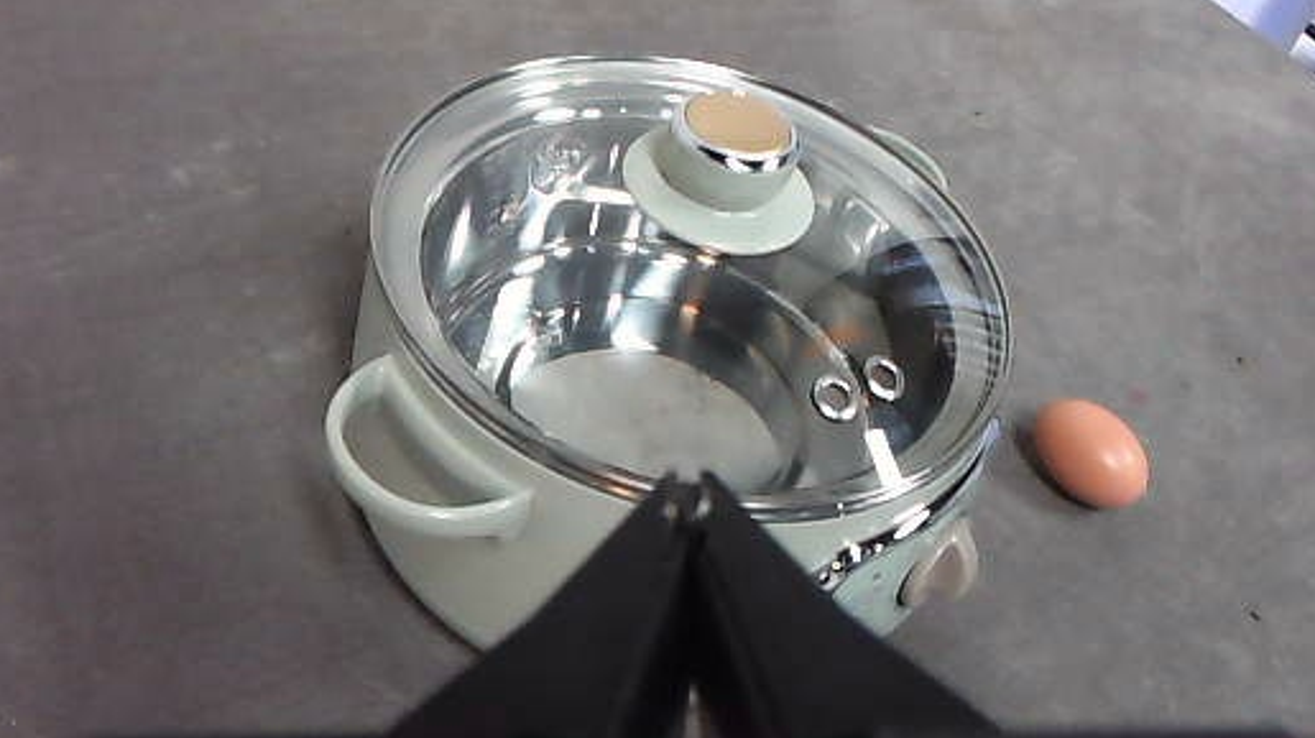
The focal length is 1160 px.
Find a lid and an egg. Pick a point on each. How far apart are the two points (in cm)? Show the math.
Lid: at (677, 333), depth: about 54.7 cm
Egg: at (1091, 453), depth: about 55.3 cm
Gap in the image plane: about 20.5 cm
Depth gap = 55.3 - 54.7 = 0.6 cm
Straight-line distance = sqrt(gap in the image plane^2 + depth gap^2) = sqrt(20.5^2 + 0.6^2) = 20.5 cm
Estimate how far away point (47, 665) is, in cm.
40.1
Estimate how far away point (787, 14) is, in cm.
85.3
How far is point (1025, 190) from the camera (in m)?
0.754
